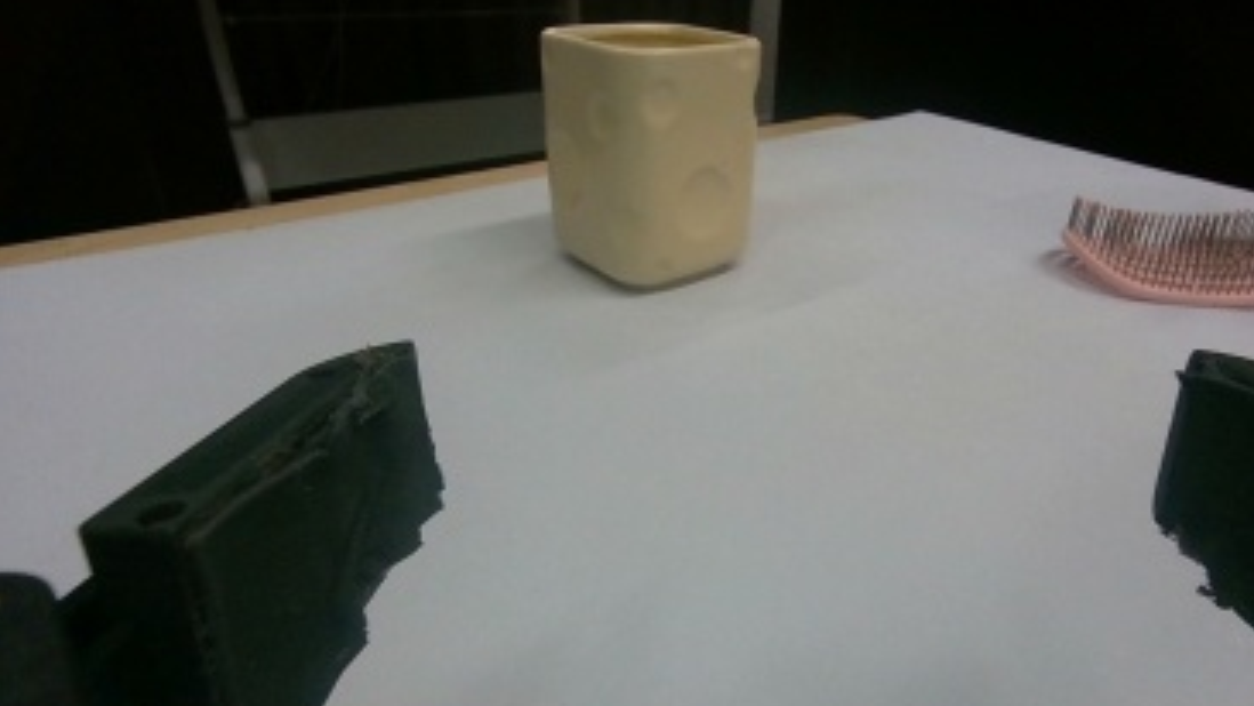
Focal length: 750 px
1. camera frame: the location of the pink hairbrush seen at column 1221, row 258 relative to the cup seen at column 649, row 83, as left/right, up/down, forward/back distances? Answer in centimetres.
Right 29.7 cm, then down 6.1 cm, then forward 9.0 cm
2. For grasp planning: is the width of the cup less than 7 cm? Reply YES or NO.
NO
